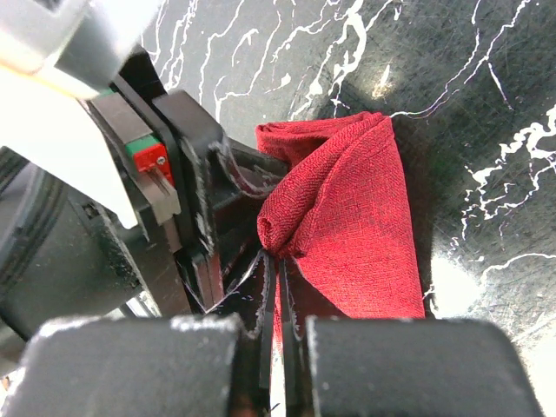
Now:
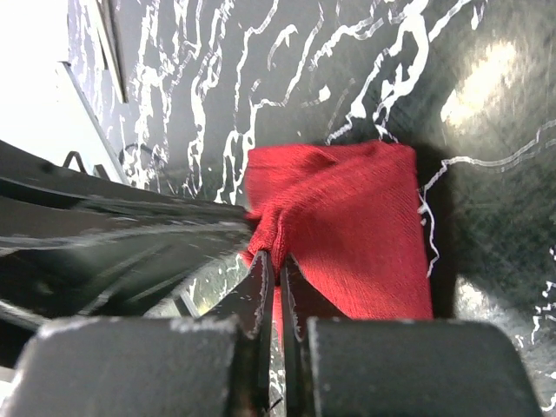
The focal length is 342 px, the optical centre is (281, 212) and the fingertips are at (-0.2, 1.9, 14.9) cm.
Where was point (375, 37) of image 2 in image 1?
[325, 31]
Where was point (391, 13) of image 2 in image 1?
[336, 14]
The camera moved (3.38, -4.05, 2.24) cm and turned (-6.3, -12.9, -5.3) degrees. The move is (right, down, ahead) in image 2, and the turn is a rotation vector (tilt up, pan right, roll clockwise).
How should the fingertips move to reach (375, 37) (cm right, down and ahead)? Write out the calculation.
Same point in image 1: (325, 31)
Lens distortion: small
With the camera's turn undone = (325, 31) rotated by (6.3, 12.9, 5.3) degrees = (435, -25)
Disparity in y = -25 - 37 = -62 px
Pixels from centre = -25 - 212 = -237 px
Depth = (focal length · move down - pixels from centre · move ahead) / disparity = (342 · (-4.05) - (-237) · 2.24) / (-62) = (-1385.1 - (-530.88)) / (-62) = -854.22 / (-62) = 13.8 cm
Right of the camera = (x - centre x) · depth / focal length = (375 - 281) · 13.8 / 342 = 3.8 cm
Down from the camera = (y - centre y) · depth / focal length = (37 - 212) · 13.8 / 342 = -7.1 cm
From the fingertips = (right, down, depth) - fingertips = (3.8, -7.1, 13.8) - (-0.2, 1.9, 14.9) = (4.0, -9.0, -1.1) cm
Would the fingertips close on that exact spot? no
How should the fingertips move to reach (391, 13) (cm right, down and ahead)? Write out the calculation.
Same point in image 1: (336, 14)
Lens distortion: small
With the camera's turn undone = (336, 14) rotated by (6.3, 12.9, 5.3) degrees = (451, -47)
Disparity in x = 451 - 391 = 60 px
Pixels from centre = 451 - 281 = 170 px
Depth = (focal length · move right - pixels from centre · move ahead) / disparity = (342 · 3.38 - 170 · 2.24) / 60 = (1155.96 - 380.8) / 60 = 775.16 / 60 = 12.9 cm
Right of the camera = (x - centre x) · depth / focal length = (391 - 281) · 12.9 / 342 = 4.1 cm
Down from the camera = (y - centre y) · depth / focal length = (13 - 212) · 12.9 / 342 = -7.5 cm
From the fingertips = (right, down, depth) - fingertips = (4.1, -7.5, 12.9) - (-0.2, 1.9, 14.9) = (4.3, -9.4, -2.0) cm
Would the fingertips close on that exact spot? no
